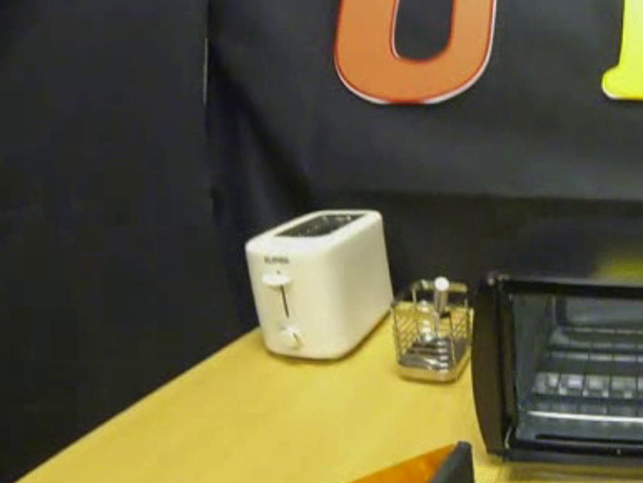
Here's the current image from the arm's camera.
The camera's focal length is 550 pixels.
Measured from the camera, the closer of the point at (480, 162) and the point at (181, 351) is the point at (480, 162).
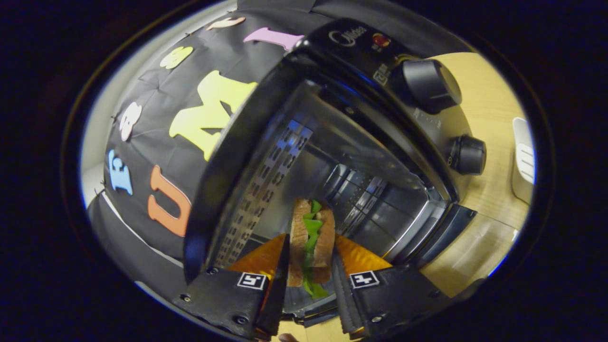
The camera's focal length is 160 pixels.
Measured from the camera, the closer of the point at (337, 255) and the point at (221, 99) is the point at (337, 255).
